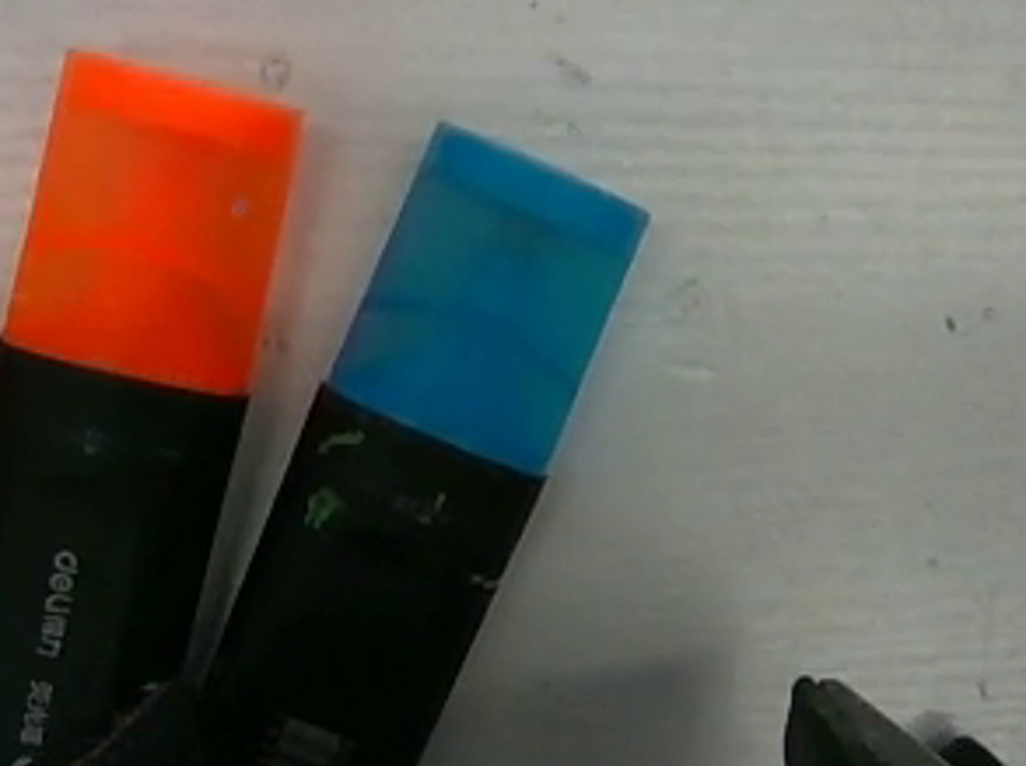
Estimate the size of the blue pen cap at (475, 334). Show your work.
Real size ≈ 3.2 cm
Edge pixels: (432, 436), (548, 166)
Size in pixels = √((548 - 432)² + (436 - 166)²) = 294 px
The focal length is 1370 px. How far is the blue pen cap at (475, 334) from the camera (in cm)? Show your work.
Distance = focal length · real size / size in pixels = 1370 · 3.2 / 294 = 14.9 cm
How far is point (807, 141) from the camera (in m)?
0.165
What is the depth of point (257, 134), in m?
0.146
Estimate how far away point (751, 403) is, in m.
0.168
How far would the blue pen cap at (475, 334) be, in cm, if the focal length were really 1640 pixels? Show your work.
Distance = focal length · real size / size in pixels = 1640 · 3.2 / 294 = 17.9 cm
